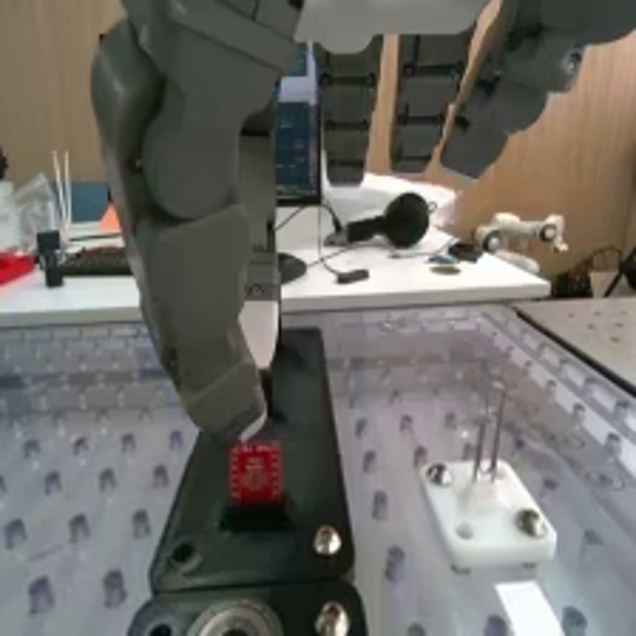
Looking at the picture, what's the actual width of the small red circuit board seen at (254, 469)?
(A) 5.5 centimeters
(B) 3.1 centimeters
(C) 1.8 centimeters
C
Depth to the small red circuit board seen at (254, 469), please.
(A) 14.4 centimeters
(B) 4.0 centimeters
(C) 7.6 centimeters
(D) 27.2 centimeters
A
